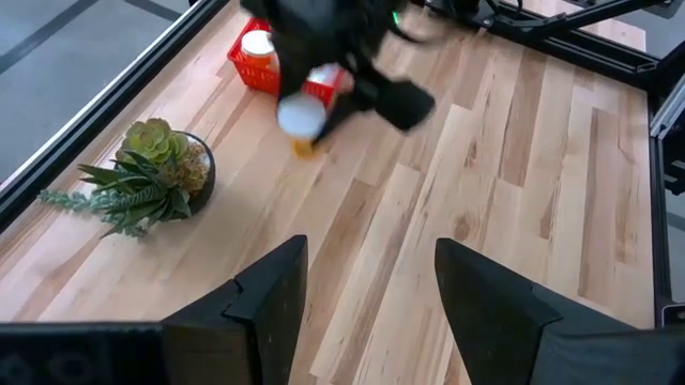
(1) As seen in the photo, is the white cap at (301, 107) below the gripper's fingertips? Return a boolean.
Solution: False
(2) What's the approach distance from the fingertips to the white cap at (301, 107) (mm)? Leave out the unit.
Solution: 244
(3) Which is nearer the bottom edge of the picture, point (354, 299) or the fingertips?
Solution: Point (354, 299)
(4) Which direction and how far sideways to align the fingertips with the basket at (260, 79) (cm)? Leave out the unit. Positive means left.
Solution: +12.8
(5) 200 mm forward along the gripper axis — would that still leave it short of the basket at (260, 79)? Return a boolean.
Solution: True
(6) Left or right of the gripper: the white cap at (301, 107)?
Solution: left
